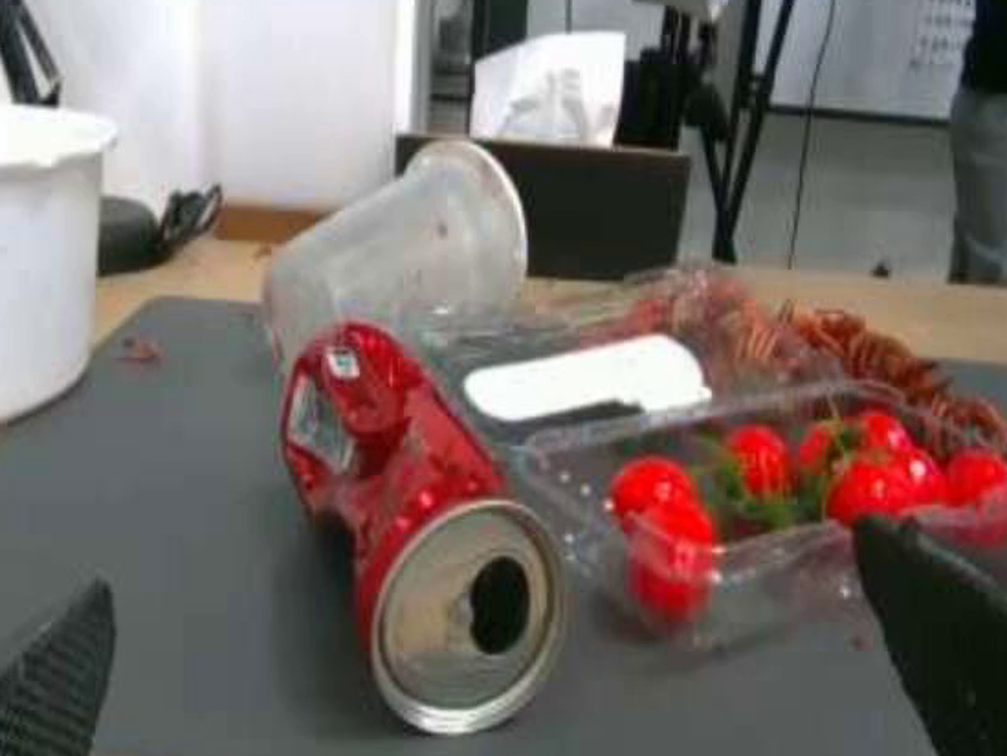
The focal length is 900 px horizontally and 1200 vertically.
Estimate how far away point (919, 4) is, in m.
2.48
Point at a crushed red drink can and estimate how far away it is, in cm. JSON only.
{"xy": [461, 602], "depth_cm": 23.2}
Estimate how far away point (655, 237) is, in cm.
71.2
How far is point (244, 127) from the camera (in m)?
0.77
